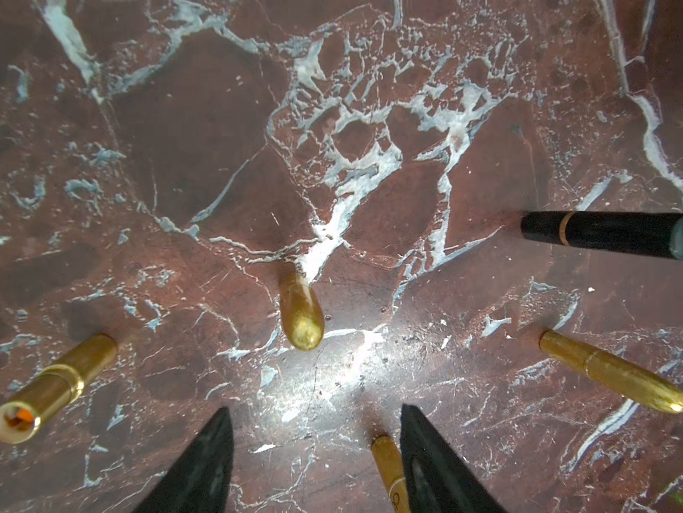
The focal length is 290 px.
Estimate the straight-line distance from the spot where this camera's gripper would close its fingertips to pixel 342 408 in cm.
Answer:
11.7

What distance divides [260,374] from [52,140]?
167 mm

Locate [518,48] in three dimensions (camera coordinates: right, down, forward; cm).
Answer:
(11.2, -12.4, 19.2)

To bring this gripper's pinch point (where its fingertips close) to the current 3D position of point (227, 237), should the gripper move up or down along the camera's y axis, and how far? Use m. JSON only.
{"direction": "up", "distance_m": 0.061}

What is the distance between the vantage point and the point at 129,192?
0.485 feet

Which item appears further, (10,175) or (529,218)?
(529,218)

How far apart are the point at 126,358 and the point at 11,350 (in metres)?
0.059

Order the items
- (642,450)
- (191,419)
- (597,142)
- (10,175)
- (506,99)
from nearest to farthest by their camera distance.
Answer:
(10,175) < (191,419) < (506,99) < (597,142) < (642,450)

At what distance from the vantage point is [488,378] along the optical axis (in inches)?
8.95

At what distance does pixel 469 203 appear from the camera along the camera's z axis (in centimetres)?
20.1

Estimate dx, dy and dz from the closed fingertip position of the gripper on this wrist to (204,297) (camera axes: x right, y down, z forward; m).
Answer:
(-0.074, -0.027, 0.071)

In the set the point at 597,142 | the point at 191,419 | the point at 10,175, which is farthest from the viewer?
the point at 597,142

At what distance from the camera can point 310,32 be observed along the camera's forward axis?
0.159m

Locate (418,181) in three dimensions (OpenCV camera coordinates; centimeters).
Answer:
(4.8, -4.5, 18.9)

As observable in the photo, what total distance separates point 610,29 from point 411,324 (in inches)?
8.91

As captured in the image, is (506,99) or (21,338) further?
(506,99)

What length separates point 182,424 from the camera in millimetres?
174

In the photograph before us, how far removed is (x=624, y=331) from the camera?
25.4cm

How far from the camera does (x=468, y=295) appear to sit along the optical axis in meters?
0.211

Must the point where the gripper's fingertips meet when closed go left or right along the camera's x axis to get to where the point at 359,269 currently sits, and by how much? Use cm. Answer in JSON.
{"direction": "right", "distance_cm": 1.9}

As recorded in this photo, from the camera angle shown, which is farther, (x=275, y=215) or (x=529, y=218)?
(x=529, y=218)

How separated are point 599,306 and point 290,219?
0.817 ft

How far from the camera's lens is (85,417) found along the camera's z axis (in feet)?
0.523

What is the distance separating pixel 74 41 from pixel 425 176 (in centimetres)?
20.3

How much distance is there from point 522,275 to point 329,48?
0.637ft

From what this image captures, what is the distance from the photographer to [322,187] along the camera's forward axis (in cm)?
17.4

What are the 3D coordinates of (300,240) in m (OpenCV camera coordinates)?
(-0.026, -0.009, 0.176)
